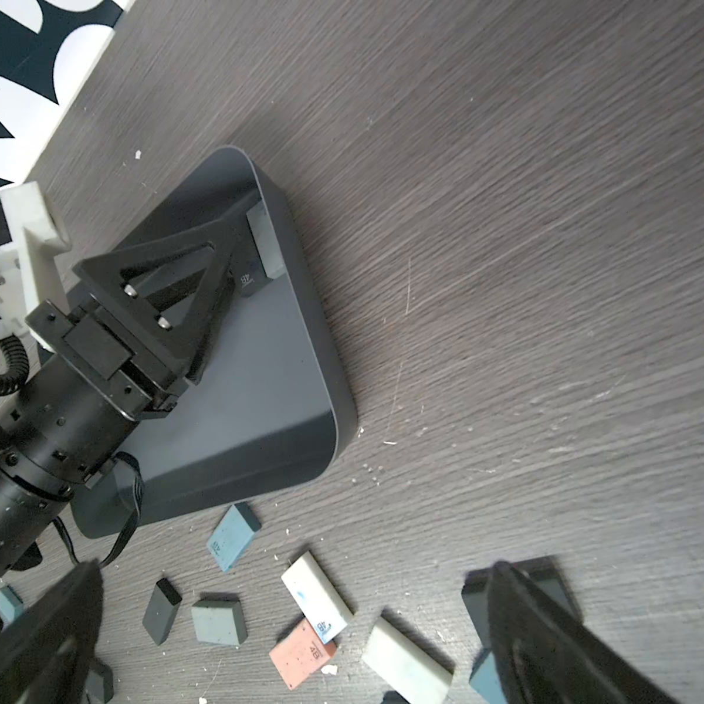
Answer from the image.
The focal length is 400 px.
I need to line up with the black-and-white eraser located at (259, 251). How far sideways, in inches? 1.2 in left, approximately.
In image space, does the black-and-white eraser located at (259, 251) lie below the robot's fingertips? No.
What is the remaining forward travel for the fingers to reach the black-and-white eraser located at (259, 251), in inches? Around 7.8 in to go.
